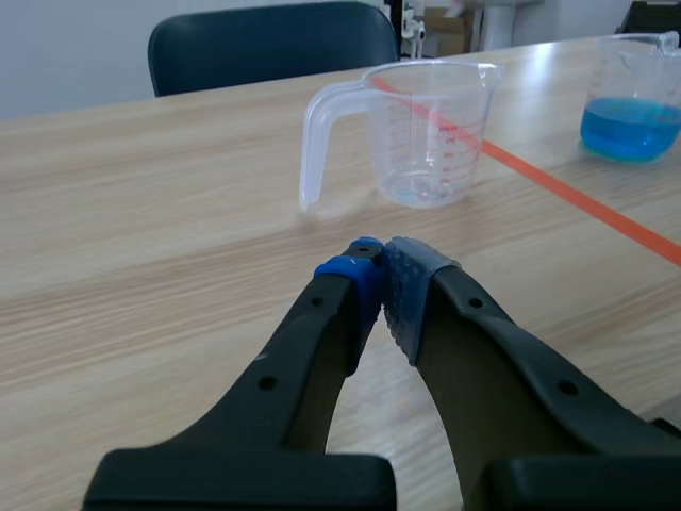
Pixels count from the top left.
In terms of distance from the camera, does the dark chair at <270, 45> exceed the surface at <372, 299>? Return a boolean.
True

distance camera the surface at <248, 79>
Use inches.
28.0 inches.

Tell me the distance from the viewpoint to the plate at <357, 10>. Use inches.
Plate not visible.

